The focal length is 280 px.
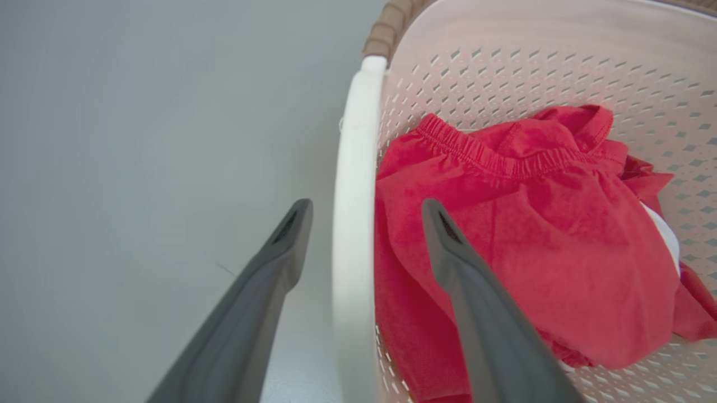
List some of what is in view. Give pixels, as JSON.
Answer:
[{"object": "red clothes", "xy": [532, 223]}]

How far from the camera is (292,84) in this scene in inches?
8.53
